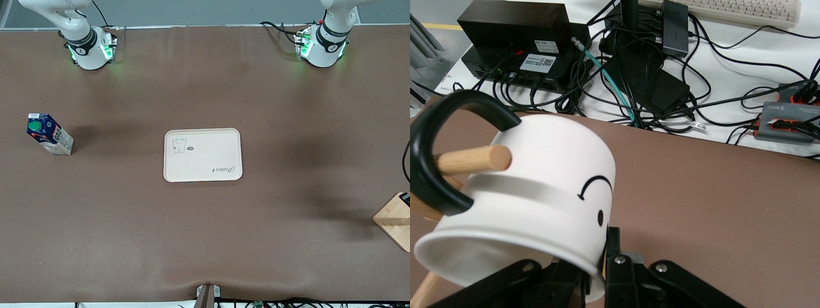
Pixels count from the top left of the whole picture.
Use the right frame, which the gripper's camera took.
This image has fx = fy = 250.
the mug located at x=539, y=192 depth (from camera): 11.2 centimeters
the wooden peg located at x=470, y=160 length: 2.7 centimeters
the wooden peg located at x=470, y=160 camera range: 9.2 centimeters
